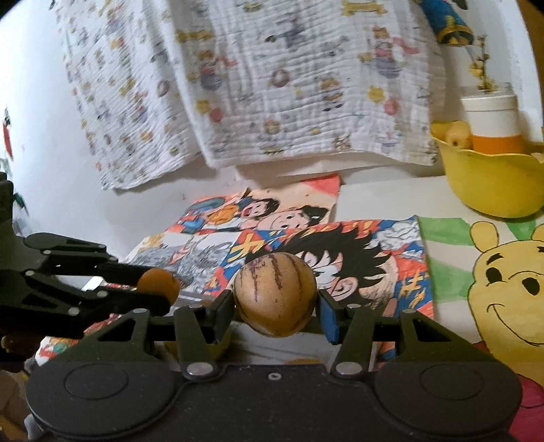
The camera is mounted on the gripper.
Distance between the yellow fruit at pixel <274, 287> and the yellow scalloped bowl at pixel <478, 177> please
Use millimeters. About 268mm apart.
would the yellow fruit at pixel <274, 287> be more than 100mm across No.
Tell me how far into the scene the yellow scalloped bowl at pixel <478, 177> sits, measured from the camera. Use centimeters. Estimated at 21.7cm.
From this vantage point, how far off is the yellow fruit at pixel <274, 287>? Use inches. It's 5.0in away.
